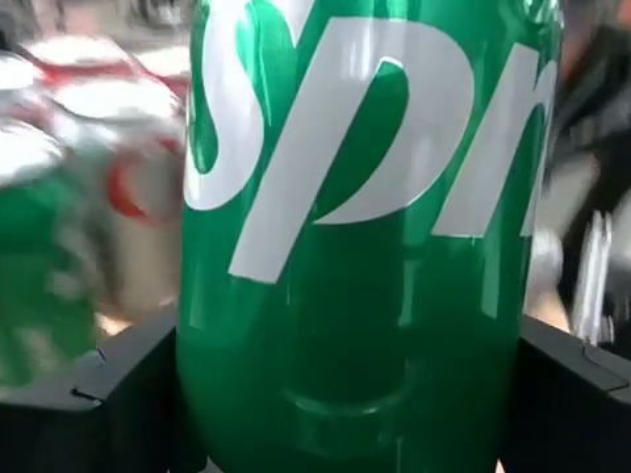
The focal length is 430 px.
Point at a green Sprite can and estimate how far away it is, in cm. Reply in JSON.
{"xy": [371, 100], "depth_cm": 5.6}
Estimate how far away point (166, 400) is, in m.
0.084
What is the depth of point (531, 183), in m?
0.066
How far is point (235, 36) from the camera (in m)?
0.061
